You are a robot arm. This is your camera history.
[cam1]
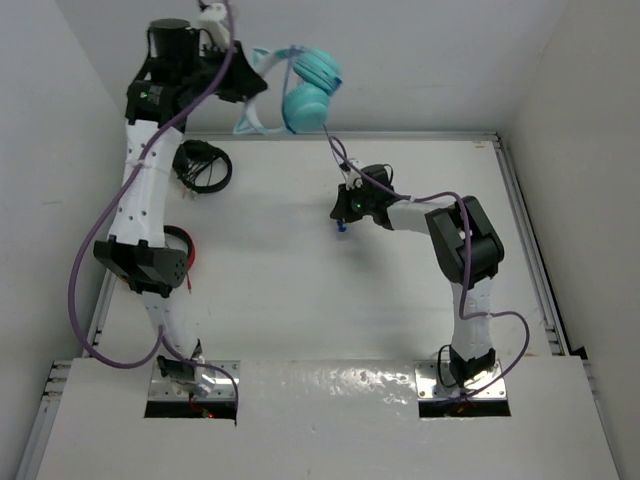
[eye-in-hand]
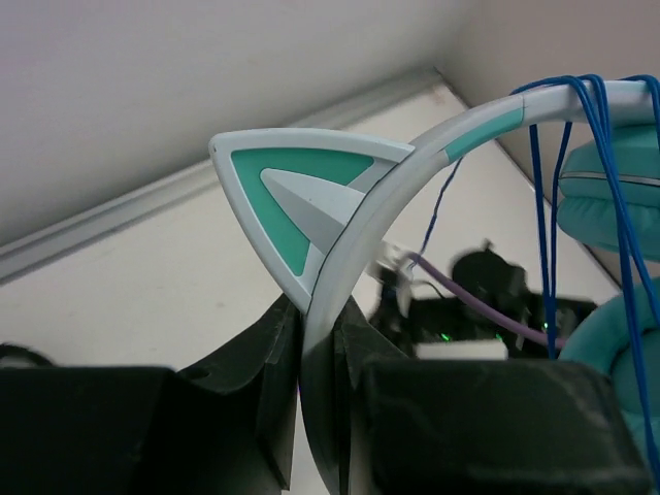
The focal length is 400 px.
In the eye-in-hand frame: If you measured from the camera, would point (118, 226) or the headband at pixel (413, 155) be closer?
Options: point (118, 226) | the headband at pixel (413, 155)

the headband at pixel (413, 155)

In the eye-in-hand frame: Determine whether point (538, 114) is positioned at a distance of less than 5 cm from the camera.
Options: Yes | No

No

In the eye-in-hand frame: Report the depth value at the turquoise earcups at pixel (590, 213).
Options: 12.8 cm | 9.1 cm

12.8 cm

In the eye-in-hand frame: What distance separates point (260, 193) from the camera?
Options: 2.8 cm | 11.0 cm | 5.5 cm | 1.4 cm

11.0 cm

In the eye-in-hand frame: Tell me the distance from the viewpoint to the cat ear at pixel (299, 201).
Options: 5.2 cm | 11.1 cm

11.1 cm

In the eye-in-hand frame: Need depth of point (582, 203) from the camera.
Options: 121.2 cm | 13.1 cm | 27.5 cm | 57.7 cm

13.1 cm

